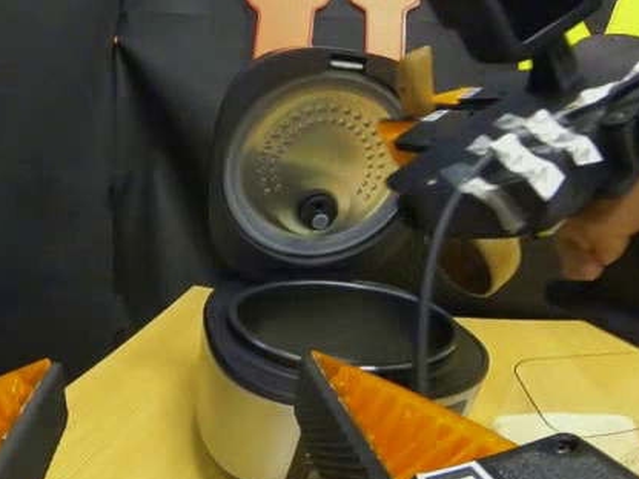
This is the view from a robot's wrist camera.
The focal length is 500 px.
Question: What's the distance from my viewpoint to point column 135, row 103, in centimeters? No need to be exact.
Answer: 85 centimeters

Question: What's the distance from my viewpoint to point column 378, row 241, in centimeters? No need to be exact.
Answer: 50 centimeters

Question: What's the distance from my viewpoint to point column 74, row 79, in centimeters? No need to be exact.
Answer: 77 centimeters

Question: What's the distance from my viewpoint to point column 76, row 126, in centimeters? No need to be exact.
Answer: 80 centimeters

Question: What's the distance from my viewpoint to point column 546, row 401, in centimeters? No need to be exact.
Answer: 52 centimeters

